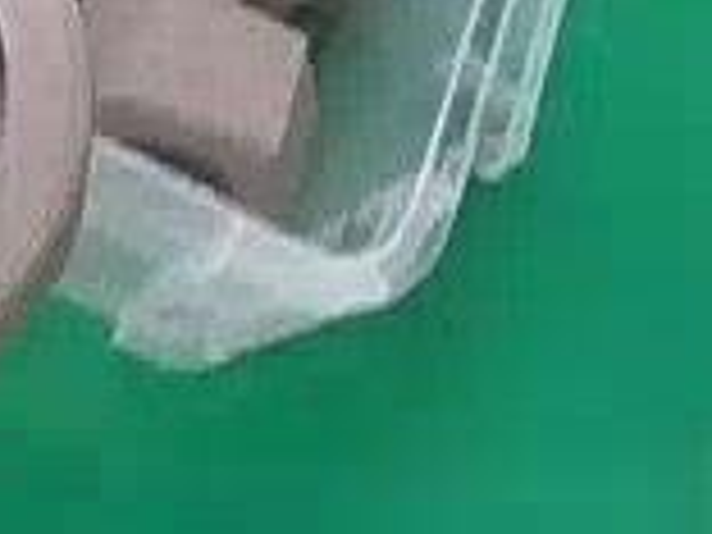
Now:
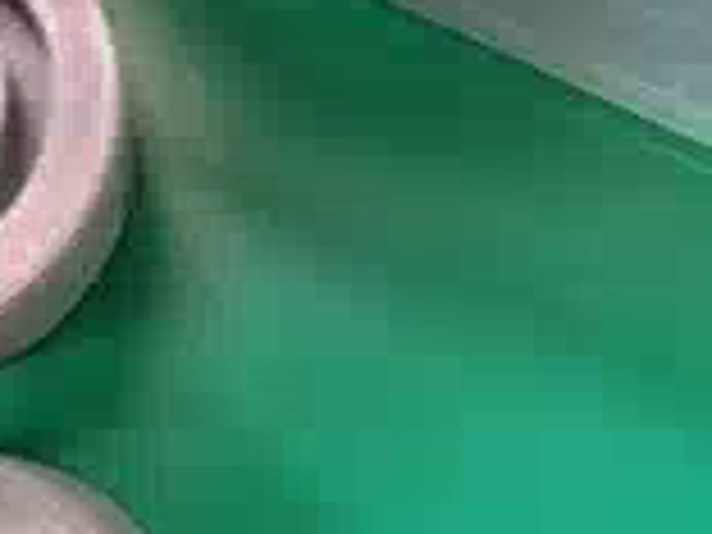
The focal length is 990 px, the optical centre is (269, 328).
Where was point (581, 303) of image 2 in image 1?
[1, 412]
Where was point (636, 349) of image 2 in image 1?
[37, 441]
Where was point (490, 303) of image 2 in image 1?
out of view
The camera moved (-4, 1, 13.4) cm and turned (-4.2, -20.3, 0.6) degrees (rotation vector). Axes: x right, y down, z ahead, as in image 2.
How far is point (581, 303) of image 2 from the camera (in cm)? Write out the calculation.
In image 1: (1, 412)
Lens distortion: small
Corrected for the turn = (1, 412) rotated by (4.2, 20.3, -0.6) degrees = (359, 338)
Shift in x = 359 - 581 = -222 px
Pixels from centre = 359 - 269 = 90 px
Depth = (focal length · move right - pixels from centre · move ahead) / shift = (990 · (-4) - 90 · 13.4) / (-222) = (-3960 - 1206) / (-222) = -5166 / (-222) = 23.3 cm
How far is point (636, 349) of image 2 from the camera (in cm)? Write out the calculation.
In image 1: (37, 441)
Lens distortion: small
Corrected for the turn = (37, 441) rotated by (4.2, 20.3, -0.6) degrees = (394, 366)
Shift in x = 394 - 636 = -242 px
Pixels from centre = 394 - 269 = 125 px
Depth = (focal length · move right - pixels from centre · move ahead) / shift = (990 · (-4) - 125 · 13.4) / (-242) = (-3960 - 1675) / (-242) = -5635 / (-242) = 23.3 cm
